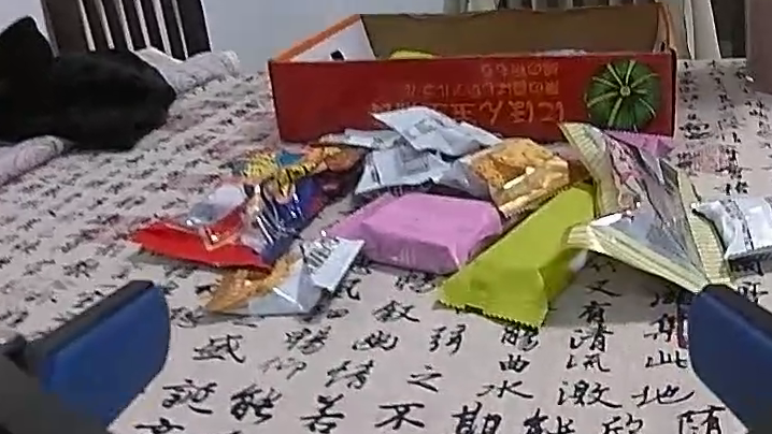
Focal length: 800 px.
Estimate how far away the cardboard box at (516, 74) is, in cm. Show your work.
True span ≈ 32.2 cm
Edges: (273, 84), (674, 69)
Apparent span = √((674 - 273)² + (84 - 69)²) = 401 px
Distance from the camera = focal length × true span / apparent span = 800 × 32.2 / 401 = 64.2 cm
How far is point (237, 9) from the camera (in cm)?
176.3
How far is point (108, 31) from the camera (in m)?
1.269
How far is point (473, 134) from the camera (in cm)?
55.5
